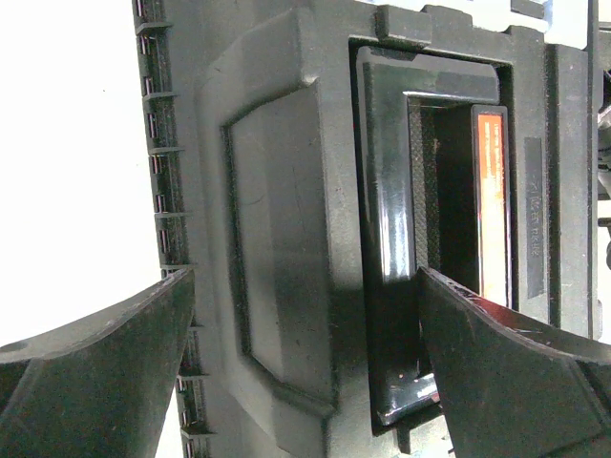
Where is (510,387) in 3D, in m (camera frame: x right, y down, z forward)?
(0.043, 0.033, 0.079)

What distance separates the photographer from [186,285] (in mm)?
137

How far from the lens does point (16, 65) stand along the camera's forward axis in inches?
9.07

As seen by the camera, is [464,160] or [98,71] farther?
[98,71]

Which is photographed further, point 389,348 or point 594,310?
point 594,310

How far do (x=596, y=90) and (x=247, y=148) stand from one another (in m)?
0.17

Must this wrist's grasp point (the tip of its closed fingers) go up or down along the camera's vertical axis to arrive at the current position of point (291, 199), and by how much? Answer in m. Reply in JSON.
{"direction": "up", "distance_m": 0.028}

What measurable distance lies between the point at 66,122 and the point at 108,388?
224mm

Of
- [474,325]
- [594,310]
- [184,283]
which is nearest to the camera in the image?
[474,325]

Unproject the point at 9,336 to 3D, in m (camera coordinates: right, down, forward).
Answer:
(-0.189, 0.066, 0.232)

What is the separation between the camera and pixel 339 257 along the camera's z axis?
0.375 feet

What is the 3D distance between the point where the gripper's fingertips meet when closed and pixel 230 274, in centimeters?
3.1

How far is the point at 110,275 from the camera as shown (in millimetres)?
259

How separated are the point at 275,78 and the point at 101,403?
100mm

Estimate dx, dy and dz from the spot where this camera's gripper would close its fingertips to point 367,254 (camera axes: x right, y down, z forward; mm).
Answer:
(21, -10, -27)

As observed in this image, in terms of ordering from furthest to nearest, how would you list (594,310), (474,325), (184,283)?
(594,310) → (184,283) → (474,325)

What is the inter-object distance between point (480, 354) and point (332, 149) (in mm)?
69

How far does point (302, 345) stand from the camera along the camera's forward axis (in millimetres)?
124

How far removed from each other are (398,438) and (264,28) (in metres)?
0.14

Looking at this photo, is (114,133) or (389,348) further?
(114,133)

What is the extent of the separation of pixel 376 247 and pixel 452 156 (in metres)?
0.06

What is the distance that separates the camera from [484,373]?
90mm

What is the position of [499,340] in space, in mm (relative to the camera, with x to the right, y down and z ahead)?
(43, 24, 83)

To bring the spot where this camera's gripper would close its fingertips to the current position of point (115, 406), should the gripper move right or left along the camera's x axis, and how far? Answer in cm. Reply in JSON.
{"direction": "left", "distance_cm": 4.3}

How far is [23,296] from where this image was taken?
0.24 metres

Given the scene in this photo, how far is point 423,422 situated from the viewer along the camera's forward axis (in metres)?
0.13

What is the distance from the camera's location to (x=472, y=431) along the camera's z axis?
0.10 meters
